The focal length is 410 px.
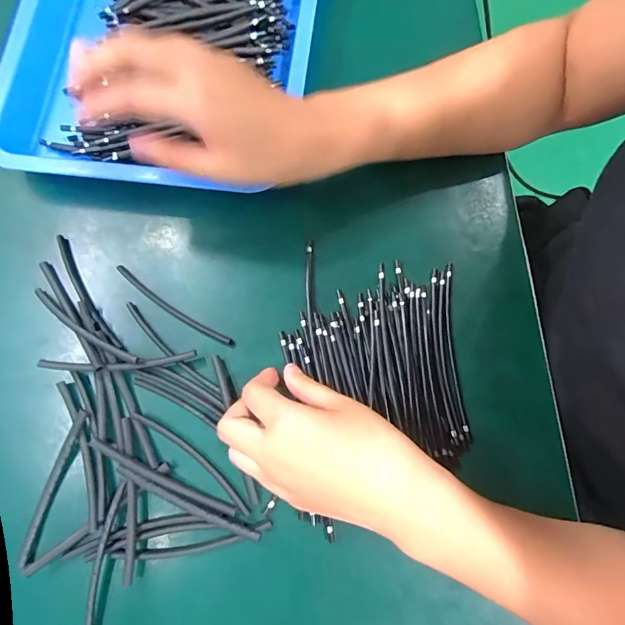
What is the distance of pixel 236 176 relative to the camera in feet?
0.959

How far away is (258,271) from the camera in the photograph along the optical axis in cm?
35.8

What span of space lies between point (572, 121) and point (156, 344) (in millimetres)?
393

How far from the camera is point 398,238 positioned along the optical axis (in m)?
0.353

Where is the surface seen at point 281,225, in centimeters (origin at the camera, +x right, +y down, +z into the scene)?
(-2.6, -7.4, 36.1)

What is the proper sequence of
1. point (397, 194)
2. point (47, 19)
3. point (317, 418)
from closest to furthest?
point (317, 418), point (397, 194), point (47, 19)

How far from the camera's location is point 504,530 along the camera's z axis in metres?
0.220

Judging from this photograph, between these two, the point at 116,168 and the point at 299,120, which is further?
the point at 116,168

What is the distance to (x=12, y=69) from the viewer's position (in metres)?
0.391

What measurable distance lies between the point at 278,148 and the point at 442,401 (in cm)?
21.8

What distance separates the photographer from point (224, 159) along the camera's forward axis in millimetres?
284

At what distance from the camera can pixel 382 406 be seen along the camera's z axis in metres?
0.294

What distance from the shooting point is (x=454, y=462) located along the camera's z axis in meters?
0.301

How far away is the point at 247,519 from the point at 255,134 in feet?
0.879

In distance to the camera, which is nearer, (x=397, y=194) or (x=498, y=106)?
(x=498, y=106)

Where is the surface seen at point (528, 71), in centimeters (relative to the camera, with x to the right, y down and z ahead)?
(16.7, -18.5, 31.8)

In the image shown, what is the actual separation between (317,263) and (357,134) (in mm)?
102

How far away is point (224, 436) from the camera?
0.892 feet

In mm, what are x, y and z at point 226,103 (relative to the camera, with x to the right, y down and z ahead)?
(-54, -132, 271)

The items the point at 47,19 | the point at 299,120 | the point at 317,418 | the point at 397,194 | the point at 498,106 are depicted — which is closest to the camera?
the point at 317,418

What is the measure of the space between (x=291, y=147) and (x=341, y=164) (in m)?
0.043

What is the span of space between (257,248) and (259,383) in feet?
0.429
